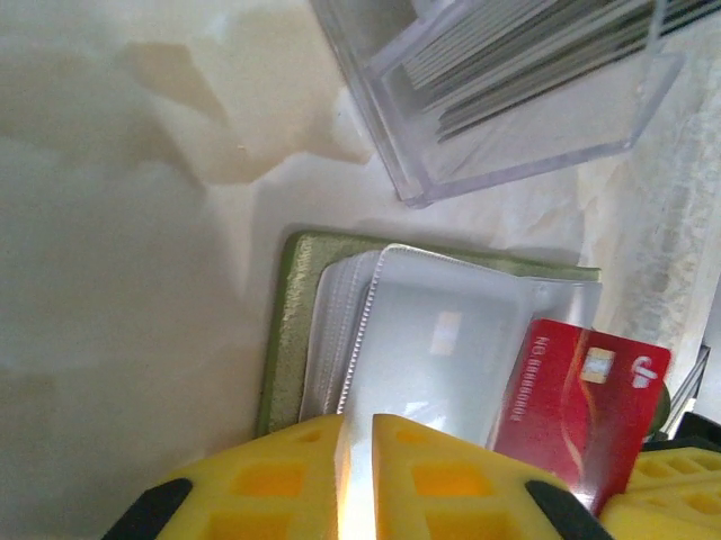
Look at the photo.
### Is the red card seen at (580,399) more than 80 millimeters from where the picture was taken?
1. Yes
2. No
1

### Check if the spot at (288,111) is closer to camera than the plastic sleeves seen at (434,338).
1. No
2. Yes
2

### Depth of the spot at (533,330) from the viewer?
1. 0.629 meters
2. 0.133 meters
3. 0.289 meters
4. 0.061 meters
2

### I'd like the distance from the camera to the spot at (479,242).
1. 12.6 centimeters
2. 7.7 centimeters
1

